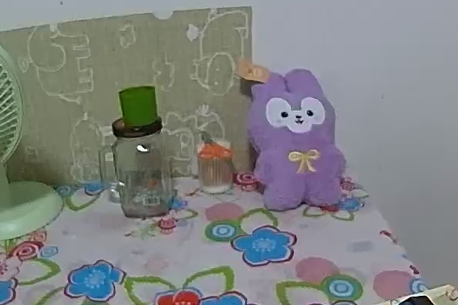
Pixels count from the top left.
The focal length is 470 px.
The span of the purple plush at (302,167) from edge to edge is 4.8 inches.
